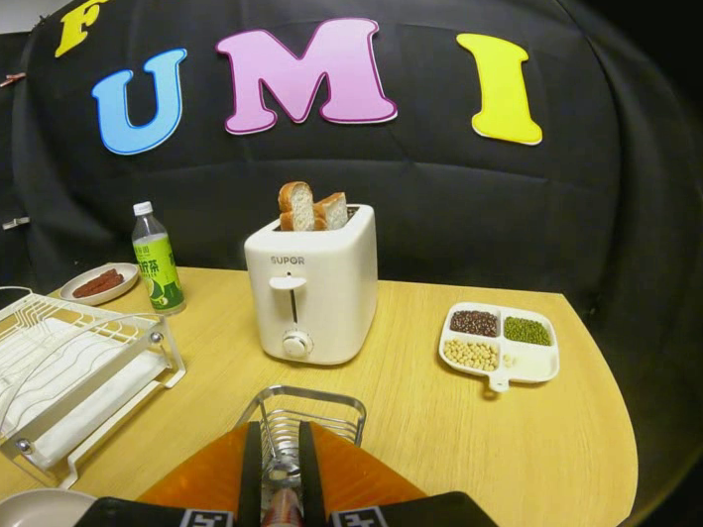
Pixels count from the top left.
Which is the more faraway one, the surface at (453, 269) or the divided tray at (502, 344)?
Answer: The surface at (453, 269).
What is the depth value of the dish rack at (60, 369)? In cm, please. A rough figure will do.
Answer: 29 centimetres.
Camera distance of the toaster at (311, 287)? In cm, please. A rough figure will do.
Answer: 30 centimetres.
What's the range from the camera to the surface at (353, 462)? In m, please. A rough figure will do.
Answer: 0.09 metres.
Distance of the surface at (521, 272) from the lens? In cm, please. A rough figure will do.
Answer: 65 centimetres.
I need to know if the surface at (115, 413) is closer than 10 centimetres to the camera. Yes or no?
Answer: No.
